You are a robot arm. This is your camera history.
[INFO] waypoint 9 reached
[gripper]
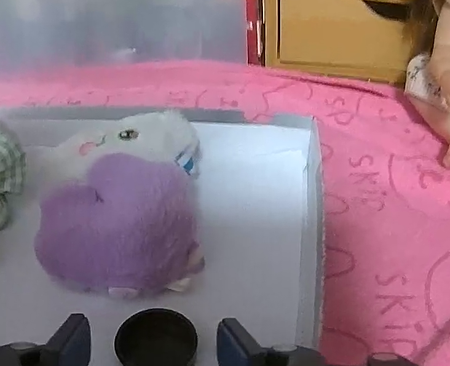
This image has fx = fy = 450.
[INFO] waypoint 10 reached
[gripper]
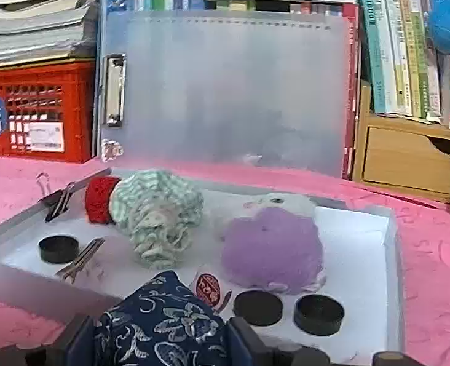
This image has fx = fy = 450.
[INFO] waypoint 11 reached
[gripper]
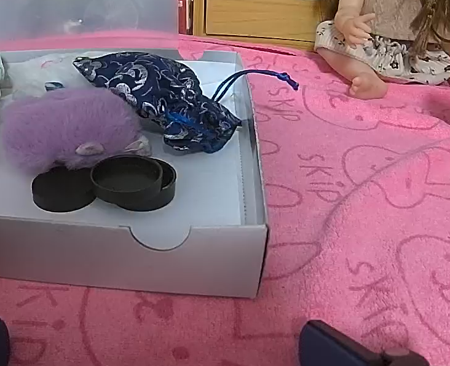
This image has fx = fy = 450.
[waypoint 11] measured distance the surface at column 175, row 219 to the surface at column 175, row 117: 6.1 cm
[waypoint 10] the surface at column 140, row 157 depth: 58.8 cm
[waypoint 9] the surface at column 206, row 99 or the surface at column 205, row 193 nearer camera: the surface at column 205, row 193
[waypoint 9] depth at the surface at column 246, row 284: 21.0 cm
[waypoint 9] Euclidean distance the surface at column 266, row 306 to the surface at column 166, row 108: 15.0 cm
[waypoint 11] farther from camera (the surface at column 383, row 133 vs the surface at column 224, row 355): the surface at column 383, row 133
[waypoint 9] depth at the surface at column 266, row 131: 29.0 cm
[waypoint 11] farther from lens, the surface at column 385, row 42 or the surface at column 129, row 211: the surface at column 385, row 42
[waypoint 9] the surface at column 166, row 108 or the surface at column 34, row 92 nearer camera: the surface at column 166, row 108
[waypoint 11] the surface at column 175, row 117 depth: 24.0 cm
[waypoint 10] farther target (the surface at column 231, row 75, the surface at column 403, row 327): the surface at column 231, row 75
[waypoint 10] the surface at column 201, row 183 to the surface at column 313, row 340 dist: 22.5 cm
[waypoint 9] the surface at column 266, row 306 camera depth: 20.0 cm
